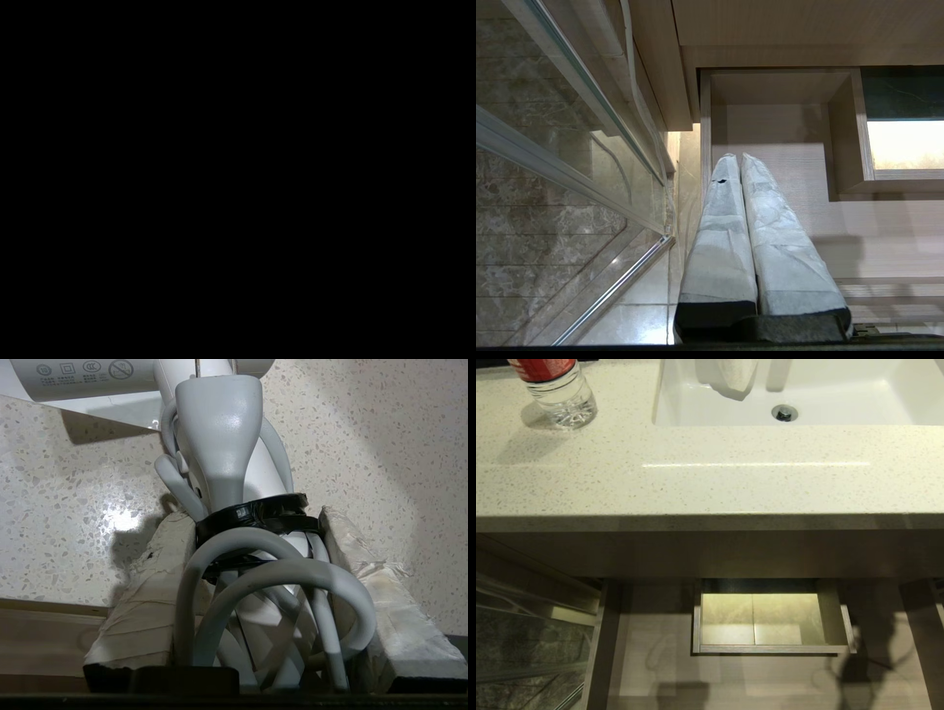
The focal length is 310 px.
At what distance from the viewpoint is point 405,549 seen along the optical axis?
0.289 meters

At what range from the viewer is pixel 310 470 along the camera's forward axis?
0.264m

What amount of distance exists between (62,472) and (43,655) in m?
0.666

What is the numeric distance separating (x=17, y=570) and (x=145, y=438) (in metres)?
0.124

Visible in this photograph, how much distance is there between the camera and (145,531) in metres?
0.226

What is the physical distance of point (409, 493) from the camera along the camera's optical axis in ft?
0.954

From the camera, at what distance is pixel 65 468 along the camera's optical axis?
21.3 cm

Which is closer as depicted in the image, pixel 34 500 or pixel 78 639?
pixel 34 500

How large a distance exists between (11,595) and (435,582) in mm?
350

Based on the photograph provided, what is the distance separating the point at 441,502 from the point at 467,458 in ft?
0.184

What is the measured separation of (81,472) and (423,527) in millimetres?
297

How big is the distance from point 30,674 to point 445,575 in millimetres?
814

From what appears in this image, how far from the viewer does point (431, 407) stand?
299 mm

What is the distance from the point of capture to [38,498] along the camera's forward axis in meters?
0.208

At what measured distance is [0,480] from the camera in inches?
8.01

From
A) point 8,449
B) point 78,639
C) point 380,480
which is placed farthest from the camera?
point 78,639

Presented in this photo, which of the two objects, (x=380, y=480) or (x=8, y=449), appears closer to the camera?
(x=8, y=449)

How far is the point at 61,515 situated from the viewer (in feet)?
0.694

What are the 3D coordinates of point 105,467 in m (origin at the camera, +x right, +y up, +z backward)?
(-0.090, 0.047, -0.220)

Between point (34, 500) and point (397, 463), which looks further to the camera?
point (397, 463)

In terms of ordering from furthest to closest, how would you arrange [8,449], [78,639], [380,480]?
[78,639] → [380,480] → [8,449]

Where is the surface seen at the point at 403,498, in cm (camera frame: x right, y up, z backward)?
(15.6, 3.3, -28.9)

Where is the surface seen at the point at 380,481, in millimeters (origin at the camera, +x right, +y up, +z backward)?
(131, 48, -282)
